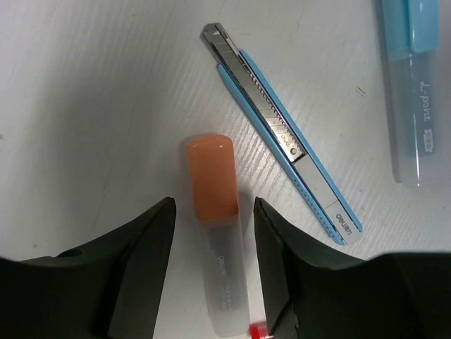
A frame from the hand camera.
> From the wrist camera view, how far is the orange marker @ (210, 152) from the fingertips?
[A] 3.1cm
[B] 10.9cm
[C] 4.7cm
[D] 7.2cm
[A]
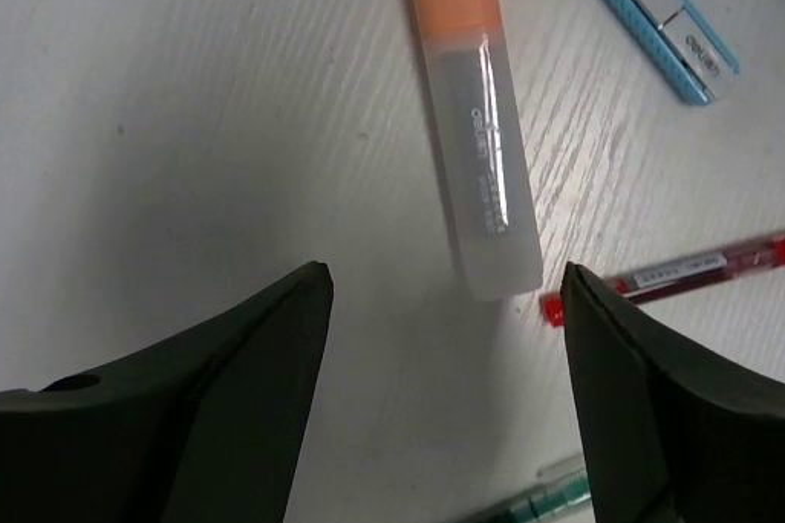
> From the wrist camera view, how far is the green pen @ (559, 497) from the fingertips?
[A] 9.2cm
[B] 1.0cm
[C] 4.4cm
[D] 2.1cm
[A]
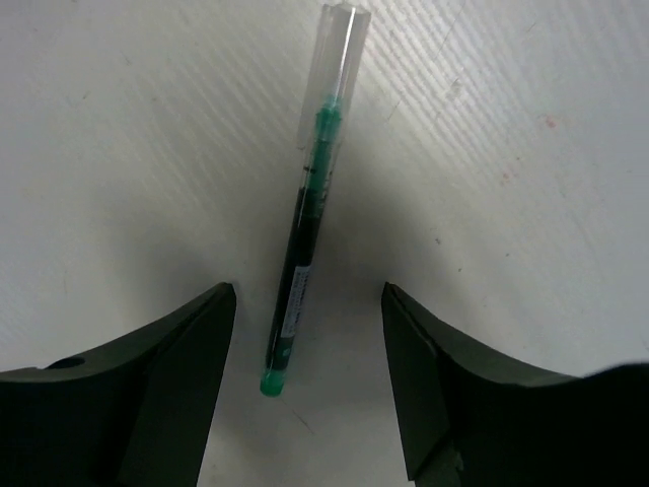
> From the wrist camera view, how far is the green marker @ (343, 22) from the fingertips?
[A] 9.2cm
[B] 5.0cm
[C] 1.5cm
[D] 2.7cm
[A]
